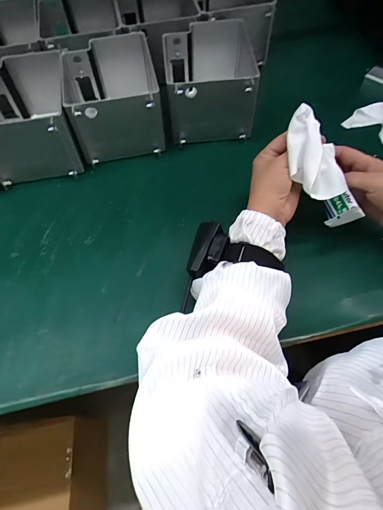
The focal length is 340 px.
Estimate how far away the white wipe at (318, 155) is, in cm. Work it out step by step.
Endpoints: (298, 107), (329, 199)
Actual size ≈ 11.1 cm
Apparent size = √((329 − 298)² + (199 − 107)²) = 97 px
Distance = focal length × actual size ÷ apparent size = 340 × 11.1 ÷ 97 = 38.9 cm
